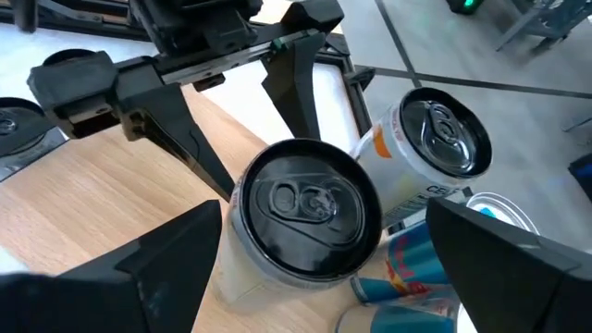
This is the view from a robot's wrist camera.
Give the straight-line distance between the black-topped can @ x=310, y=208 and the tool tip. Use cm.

The black-topped can @ x=310, y=208 is 0.6 centimetres away.

